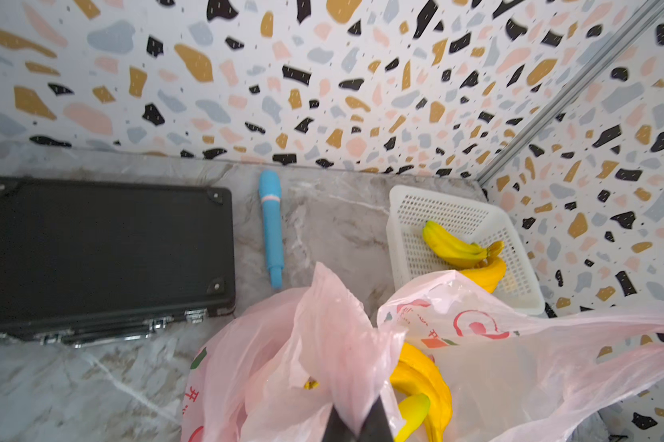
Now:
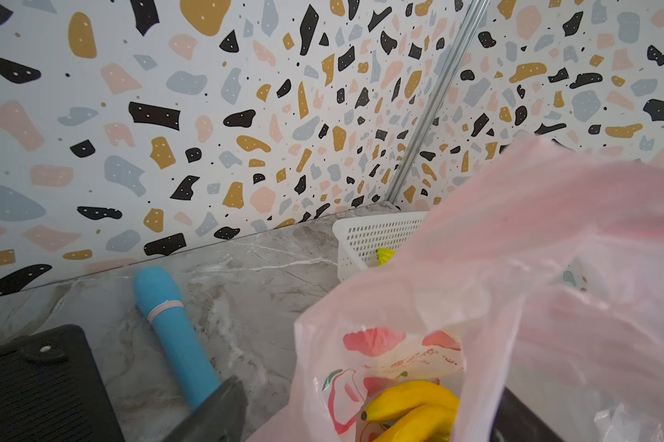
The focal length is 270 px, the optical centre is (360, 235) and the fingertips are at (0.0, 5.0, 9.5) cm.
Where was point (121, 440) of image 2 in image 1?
[232, 255]
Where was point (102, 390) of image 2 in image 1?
[231, 227]
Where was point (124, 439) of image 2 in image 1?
[234, 255]
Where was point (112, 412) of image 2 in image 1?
[233, 240]
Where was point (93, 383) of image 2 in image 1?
[229, 221]
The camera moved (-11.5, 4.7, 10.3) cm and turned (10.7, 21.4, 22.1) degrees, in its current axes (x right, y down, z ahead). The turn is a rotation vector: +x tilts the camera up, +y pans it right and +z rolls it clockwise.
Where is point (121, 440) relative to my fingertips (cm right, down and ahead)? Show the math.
Same point in image 1: (232, 255)
Lens distortion: small, but non-square pixels can throw off triangulation
Estimated depth ≈ 20.8 cm
Right of the camera ≈ -18.5 cm
Down from the camera ≈ 14.8 cm
From the fingertips = (right, down, depth) - fingertips = (-18.5, 14.8, 20.8) - (0.0, 5.0, 9.5) = (-18.5, 9.8, 11.3) cm
Would closing now pinch that exact spot? no
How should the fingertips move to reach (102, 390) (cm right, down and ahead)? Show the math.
Same point in image 1: (231, 227)
Lens distortion: small, but non-square pixels can throw off triangulation
Estimated depth ≈ 22.6 cm
Right of the camera ≈ -21.7 cm
Down from the camera ≈ 12.1 cm
From the fingertips = (right, down, depth) - fingertips = (-21.7, 12.1, 22.6) - (0.0, 5.0, 9.5) = (-21.7, 7.1, 13.1) cm
Would closing now pinch that exact spot? no
